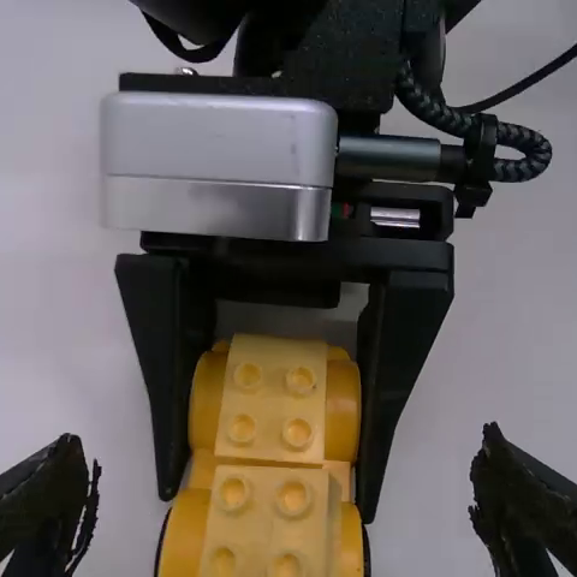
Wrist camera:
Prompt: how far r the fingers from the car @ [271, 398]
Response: About 2.0 in straight-line.

